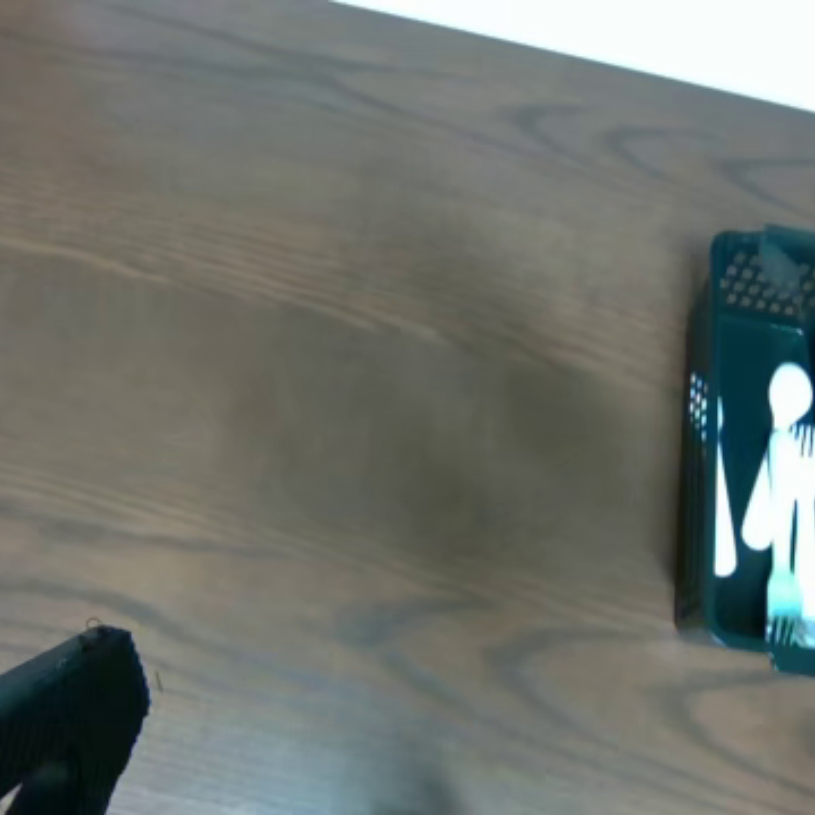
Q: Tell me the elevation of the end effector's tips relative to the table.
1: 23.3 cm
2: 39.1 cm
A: 2
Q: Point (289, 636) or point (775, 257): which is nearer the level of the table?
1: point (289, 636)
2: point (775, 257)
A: 1
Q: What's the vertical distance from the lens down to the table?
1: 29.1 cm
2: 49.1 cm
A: 2
